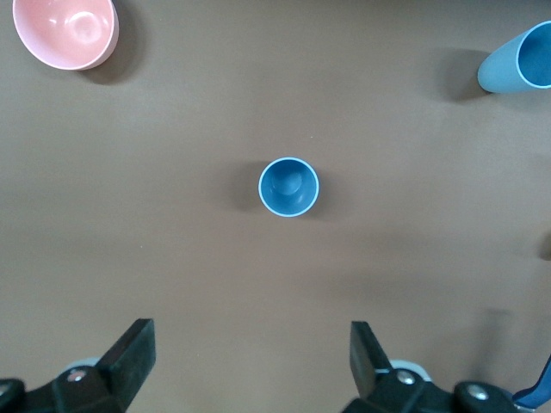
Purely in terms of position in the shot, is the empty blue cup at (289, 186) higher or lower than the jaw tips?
higher
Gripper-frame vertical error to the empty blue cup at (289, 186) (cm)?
5.0 centimeters up
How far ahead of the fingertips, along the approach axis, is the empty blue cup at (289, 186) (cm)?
approximately 38.4 centimeters
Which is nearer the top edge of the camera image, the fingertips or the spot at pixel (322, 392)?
the fingertips
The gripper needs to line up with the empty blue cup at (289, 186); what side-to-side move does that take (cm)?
3.4 centimeters to the right
